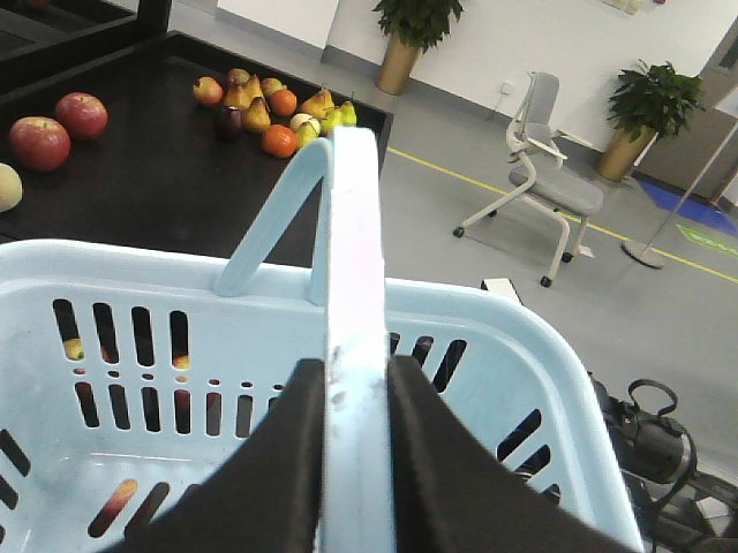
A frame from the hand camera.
distance from camera to the point at (x=189, y=158) in feet? A rough figure will do.
-> 4 ft
Which is farther away in this picture, the point at (x=322, y=254) or the point at (x=29, y=133)?
A) the point at (x=322, y=254) B) the point at (x=29, y=133)
-> B) the point at (x=29, y=133)
Please report the distance between the lens and the point at (x=678, y=368).
A) 20 ft B) 9 ft C) 4 ft D) 2 ft
-> B) 9 ft
